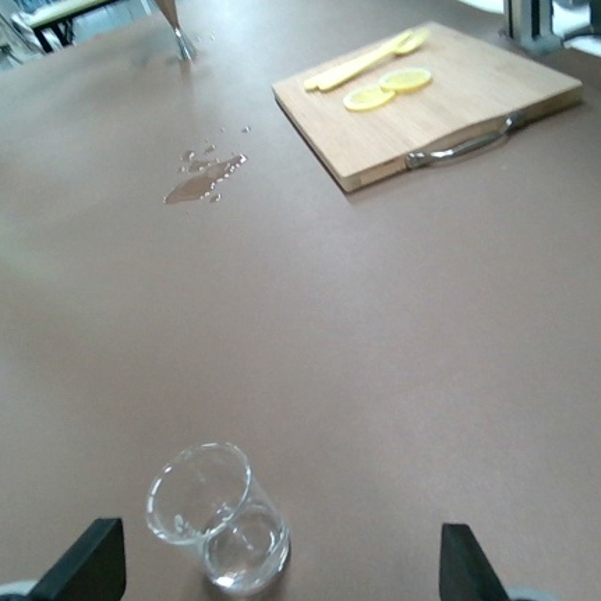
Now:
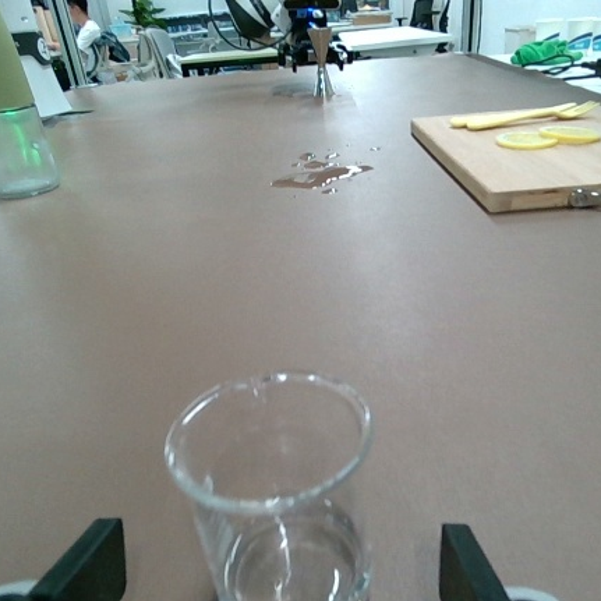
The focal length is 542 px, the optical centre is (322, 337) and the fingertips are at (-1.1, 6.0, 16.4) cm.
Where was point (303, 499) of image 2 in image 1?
[238, 508]
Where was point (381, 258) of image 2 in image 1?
[271, 268]
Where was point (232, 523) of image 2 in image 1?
[201, 541]
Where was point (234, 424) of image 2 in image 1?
[186, 480]
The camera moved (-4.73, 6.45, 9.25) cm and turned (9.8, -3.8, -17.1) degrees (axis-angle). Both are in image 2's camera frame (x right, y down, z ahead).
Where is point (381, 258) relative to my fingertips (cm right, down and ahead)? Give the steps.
In image 1: (271, 268)
Lens distortion: small
Without the rotation = (271, 268) rotated by (-9.8, 3.8, 17.1) degrees = (316, 353)
Parallax in y = 353 - 258 = 95 px
Pixels from centre = 353 - 337 = 16 px
Depth = (focal length · move down - pixels from centre · move ahead) / parallax = (542 · 6.45 - 16 · 9.25) / 95 = (3495.9 - 148) / 95 = 3347.9 / 95 = 35.2 cm
Right of the camera = (x - centre x) · depth / focal length = (381 - 322) · 35.2 / 542 = 3.8 cm
Down from the camera = (y - centre y) · depth / focal length = (258 - 337) · 35.2 / 542 = -5.1 cm
From the fingertips = (right, down, depth) - fingertips = (3.8, -5.1, 35.2) - (-1.1, 6.0, 16.4) = (4.9, -11.1, 18.8) cm
If I closed now, would that point be between the fingertips? no
